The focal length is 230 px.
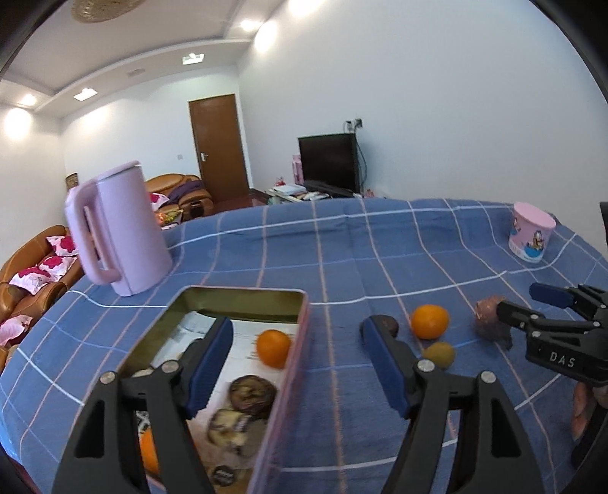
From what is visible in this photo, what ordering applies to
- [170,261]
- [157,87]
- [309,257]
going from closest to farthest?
[309,257], [170,261], [157,87]

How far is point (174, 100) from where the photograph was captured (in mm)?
2937

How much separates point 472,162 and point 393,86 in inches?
26.86

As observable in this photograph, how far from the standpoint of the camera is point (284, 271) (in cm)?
34.1

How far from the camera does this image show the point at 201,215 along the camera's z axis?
9.729ft

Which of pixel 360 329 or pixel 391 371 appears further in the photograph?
pixel 360 329

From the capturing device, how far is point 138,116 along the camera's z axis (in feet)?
8.939

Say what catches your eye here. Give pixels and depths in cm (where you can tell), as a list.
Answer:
- dark fruit (388,325)
- tin (293,365): 15.4 cm
- small yellow fruit (439,354): 15.8 cm

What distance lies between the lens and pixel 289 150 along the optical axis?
2537 millimetres

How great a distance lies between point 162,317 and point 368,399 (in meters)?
0.210

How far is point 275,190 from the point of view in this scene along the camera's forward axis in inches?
88.84

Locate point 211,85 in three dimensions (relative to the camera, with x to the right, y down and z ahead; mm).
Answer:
(-1560, -3161, 3124)

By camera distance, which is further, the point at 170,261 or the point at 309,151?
the point at 309,151

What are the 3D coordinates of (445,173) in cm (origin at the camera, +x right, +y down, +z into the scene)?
(80.9, -47.3, 102.0)

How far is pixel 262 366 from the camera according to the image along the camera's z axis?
198 millimetres

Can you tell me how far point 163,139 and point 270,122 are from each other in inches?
79.04

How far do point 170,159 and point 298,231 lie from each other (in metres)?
4.059

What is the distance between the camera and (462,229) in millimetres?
350
